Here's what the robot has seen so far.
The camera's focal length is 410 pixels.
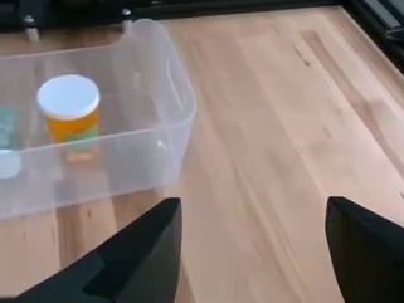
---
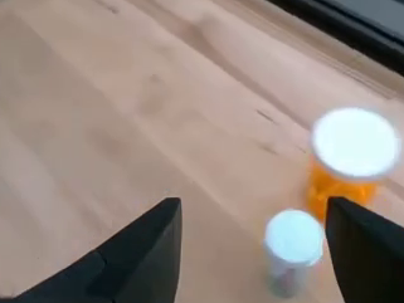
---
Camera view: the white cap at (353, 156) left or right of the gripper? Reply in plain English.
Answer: It's right for the white cap at (353, 156).
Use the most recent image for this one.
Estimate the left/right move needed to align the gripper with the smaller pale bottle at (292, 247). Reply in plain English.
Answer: 21 mm to the right.
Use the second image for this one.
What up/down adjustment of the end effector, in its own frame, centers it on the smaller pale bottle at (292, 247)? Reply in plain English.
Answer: Approximately 54 mm down.
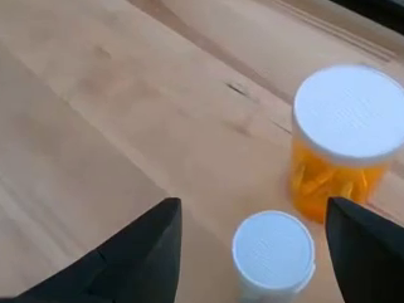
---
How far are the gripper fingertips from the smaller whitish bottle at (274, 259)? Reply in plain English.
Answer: Distance is 27 mm.
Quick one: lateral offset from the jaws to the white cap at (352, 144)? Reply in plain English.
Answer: 35 mm to the right.
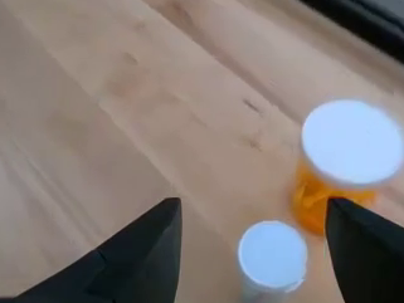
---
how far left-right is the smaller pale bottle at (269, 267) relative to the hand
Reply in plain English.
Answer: Around 7 mm to the right.
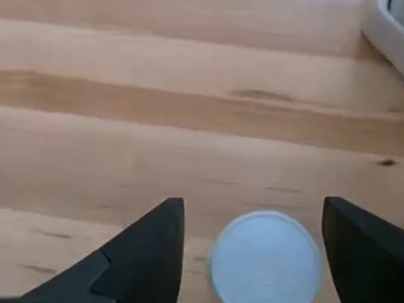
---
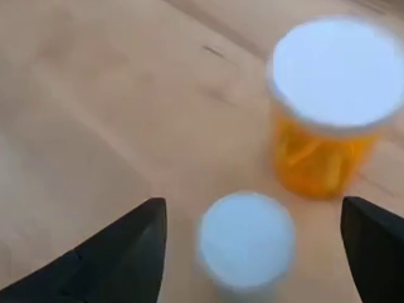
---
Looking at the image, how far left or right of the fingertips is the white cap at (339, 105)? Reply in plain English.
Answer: 25 mm to the right.
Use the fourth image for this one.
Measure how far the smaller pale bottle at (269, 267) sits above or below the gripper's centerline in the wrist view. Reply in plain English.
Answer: That's 40 mm down, gripper frame.
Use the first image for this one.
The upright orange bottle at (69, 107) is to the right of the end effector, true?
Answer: Nope.
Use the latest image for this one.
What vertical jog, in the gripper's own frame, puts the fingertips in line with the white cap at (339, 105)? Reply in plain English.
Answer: Shift 23 mm up to line up.
